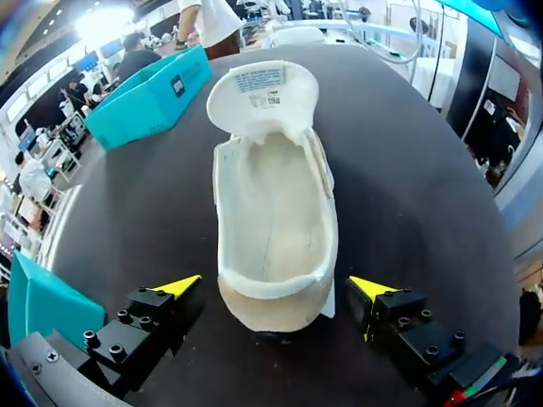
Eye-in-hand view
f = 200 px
i need the depth for pixel (390, 109)
Measure in centimeters. Just the number.
33.1
What's the depth to pixel (212, 273), in centimeters? Just the number.
21.1
What's the camera depth reading for pixel (195, 161), in centimeters? Just the number.
32.5
